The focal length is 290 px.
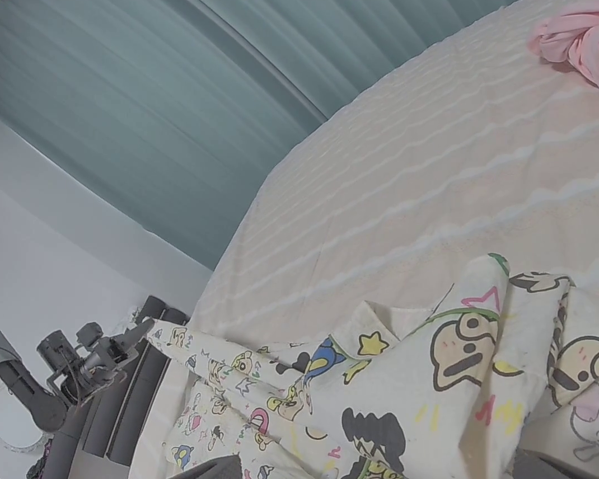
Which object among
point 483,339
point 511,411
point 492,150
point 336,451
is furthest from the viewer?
point 492,150

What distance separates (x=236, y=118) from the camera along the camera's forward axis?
5.231 ft

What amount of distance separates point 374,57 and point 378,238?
1242mm

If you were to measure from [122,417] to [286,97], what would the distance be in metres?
2.170

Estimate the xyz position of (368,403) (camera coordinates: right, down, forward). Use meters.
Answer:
(0.029, 0.073, 0.113)

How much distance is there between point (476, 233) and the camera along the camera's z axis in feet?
0.686

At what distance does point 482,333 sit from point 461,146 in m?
0.294

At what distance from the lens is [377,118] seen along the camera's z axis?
2.258 feet

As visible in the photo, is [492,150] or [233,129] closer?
[492,150]

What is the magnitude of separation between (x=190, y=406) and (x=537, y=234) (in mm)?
531

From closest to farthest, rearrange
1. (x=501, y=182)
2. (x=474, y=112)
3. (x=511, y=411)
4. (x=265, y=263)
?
(x=511, y=411), (x=501, y=182), (x=474, y=112), (x=265, y=263)

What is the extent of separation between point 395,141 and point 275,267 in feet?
1.010

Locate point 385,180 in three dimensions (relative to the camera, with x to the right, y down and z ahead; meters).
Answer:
(0.121, -0.088, 0.412)

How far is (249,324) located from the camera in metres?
0.468

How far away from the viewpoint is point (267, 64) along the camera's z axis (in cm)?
135.9

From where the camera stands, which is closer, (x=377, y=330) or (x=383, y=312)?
(x=377, y=330)

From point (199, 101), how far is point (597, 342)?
5.944 feet

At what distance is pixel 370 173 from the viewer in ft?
1.554

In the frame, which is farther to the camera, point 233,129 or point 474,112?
point 233,129

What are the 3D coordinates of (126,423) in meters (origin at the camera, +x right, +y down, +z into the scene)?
(-1.242, 1.128, 1.611)

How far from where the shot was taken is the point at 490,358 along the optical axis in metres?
0.087

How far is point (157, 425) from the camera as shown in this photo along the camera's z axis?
0.590 metres

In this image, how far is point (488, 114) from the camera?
1.040 ft
